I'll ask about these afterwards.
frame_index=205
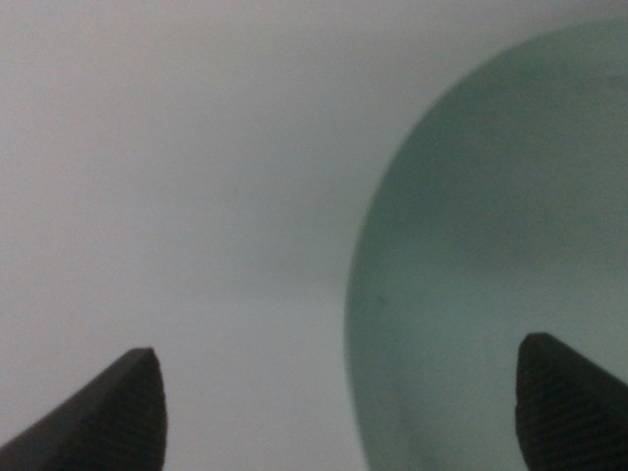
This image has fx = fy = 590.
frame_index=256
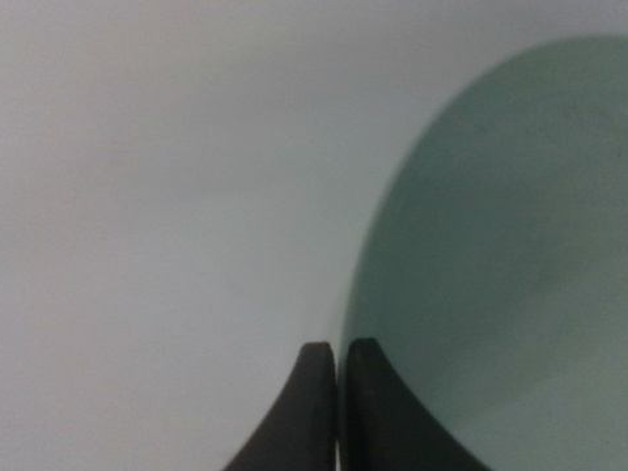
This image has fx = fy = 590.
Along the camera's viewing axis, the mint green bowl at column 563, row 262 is 0.172m out.
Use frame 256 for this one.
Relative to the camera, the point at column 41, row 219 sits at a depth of 0.246m.
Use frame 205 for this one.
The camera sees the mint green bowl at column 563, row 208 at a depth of 0.175m.
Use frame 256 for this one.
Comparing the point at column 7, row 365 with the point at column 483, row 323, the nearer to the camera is the point at column 483, row 323.
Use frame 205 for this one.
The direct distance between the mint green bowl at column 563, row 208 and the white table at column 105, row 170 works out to 0.135m.
